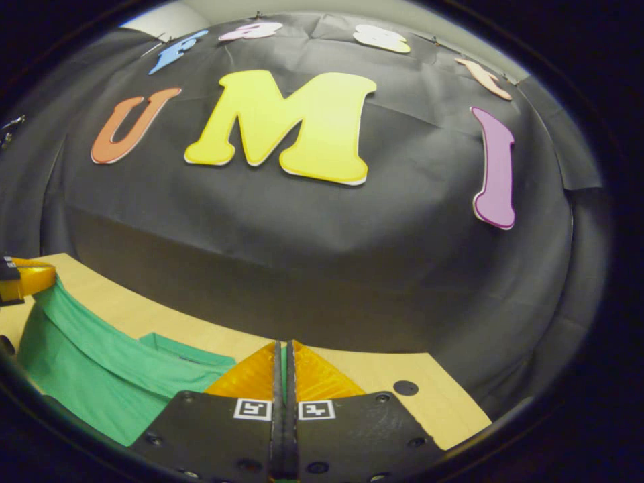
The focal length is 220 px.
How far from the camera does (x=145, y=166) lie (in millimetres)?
322

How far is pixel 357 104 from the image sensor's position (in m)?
0.343

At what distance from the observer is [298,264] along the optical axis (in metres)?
0.343

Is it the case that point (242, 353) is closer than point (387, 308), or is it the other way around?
point (242, 353)

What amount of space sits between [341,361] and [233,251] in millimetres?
314

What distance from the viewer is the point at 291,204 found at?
337 mm

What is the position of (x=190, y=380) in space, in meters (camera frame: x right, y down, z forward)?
(-0.165, 0.214, 0.189)

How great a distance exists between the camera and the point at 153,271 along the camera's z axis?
338 millimetres

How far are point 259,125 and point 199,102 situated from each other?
205mm

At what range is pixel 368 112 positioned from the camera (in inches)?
13.49

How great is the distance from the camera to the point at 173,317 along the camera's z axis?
0.338 metres

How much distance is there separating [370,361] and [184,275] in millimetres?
422

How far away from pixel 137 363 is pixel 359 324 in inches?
15.30

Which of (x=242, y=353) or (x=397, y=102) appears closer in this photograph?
(x=242, y=353)

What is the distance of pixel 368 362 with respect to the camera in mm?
370

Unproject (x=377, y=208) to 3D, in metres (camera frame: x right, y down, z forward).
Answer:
(0.090, -0.060, 0.337)

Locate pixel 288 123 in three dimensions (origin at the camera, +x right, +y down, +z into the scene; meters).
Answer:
(-0.051, -0.247, 0.339)

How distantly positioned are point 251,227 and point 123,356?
32.5cm

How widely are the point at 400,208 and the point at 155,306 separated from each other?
534mm

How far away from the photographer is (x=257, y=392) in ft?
0.223
